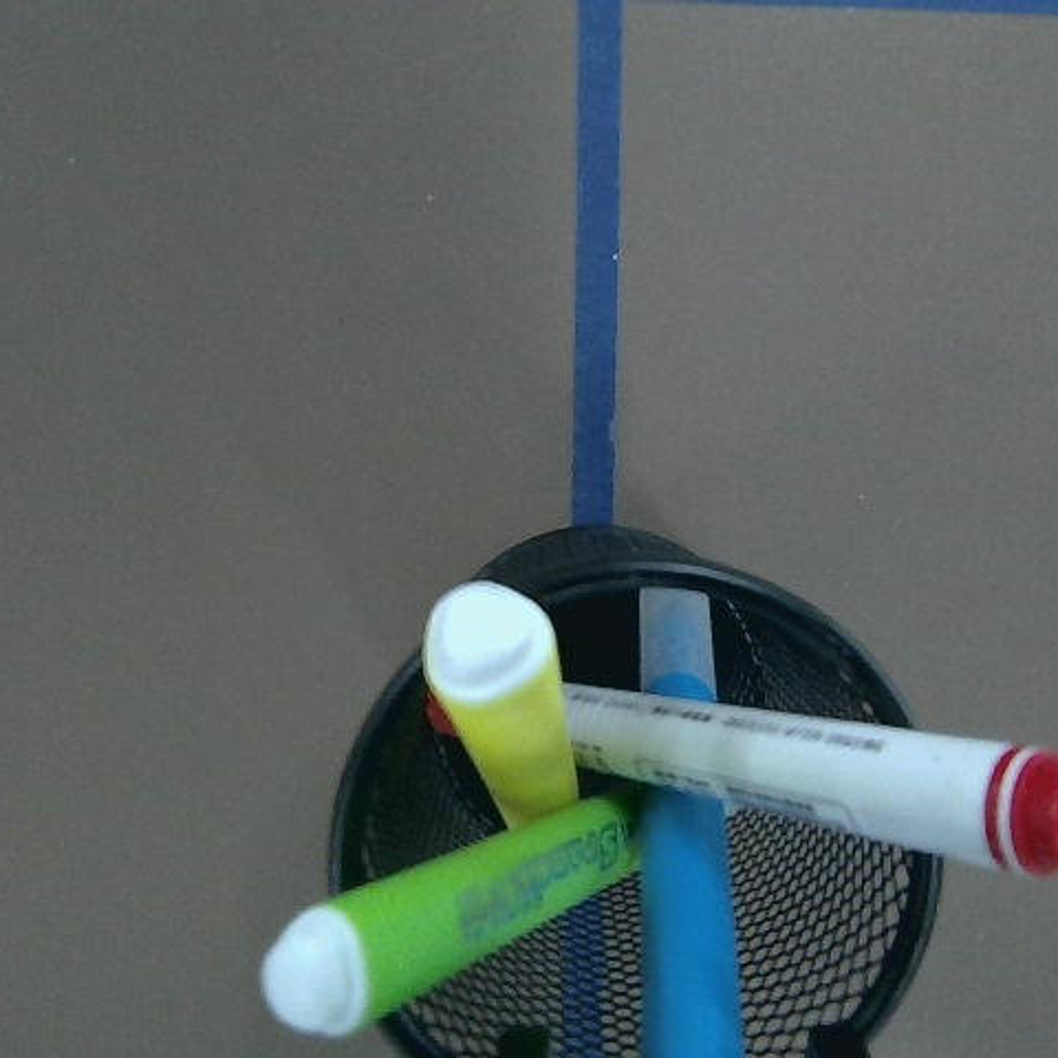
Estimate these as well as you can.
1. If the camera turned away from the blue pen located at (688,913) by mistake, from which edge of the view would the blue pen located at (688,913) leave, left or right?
right
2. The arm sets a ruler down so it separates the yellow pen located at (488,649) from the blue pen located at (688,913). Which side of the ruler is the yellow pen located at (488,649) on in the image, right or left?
left
